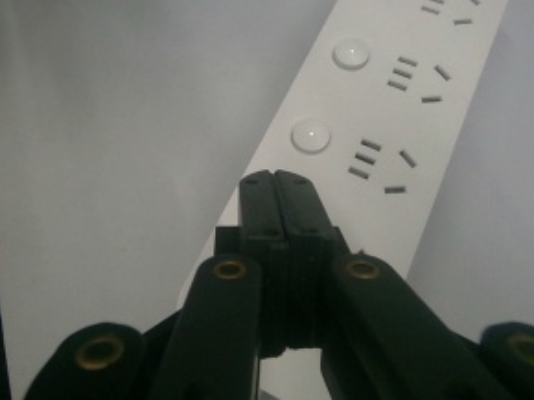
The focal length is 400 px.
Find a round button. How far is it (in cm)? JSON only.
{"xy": [310, 135], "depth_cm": 15.7}
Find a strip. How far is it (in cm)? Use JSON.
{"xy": [402, 69], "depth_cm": 16.6}
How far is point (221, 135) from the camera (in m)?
0.197
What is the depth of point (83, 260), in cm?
17.9
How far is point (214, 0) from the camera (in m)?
0.228
